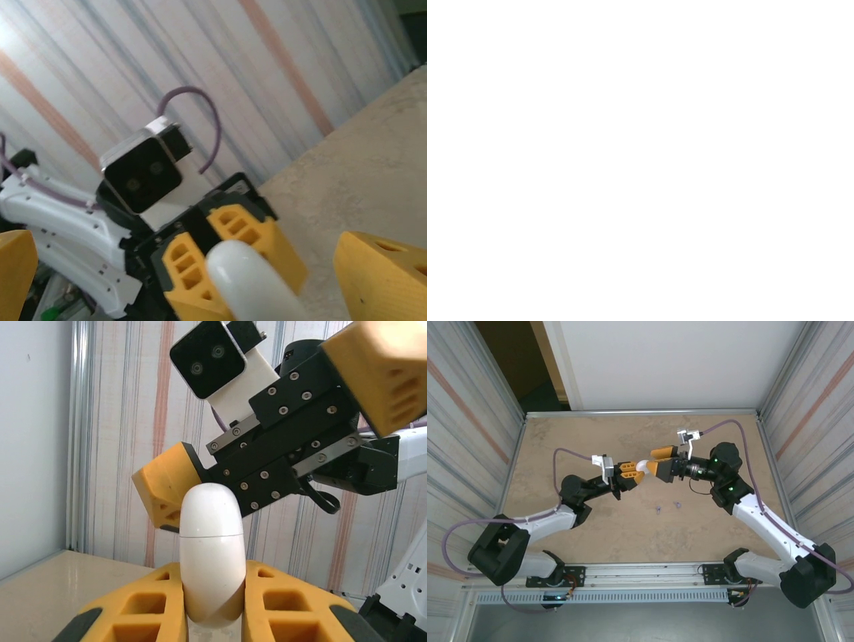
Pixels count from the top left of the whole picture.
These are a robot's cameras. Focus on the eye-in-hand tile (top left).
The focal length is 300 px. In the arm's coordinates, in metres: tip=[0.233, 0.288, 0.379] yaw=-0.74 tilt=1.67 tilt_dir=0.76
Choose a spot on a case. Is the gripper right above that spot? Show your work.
Case: pixel (248, 283)
Spot straight below the gripper: (247, 315)
Error right in the picture ≈ 0.005 m
Error up in the picture ≈ 0.008 m
Picture right, in the arm's axes = (cos(yaw), sin(yaw)) = (cos(-0.74), sin(-0.74)) = (0.738, -0.674)
Picture up, in the arm's axes = (-sin(yaw), cos(yaw)) = (0.674, 0.738)
Move = error right * picture right + error up * picture up = 0.005 * (0.738, -0.674) + 0.008 * (0.674, 0.738) = (0.009, 0.003) m
New position = tip + move = (0.233, 0.288) + (0.009, 0.003) = (0.242, 0.291) m
Length of the move = sqrt(0.009^2 + 0.003^2) = 0.009 m
Lined up (within 0.02 m)? 0.009 < 0.02, so yes
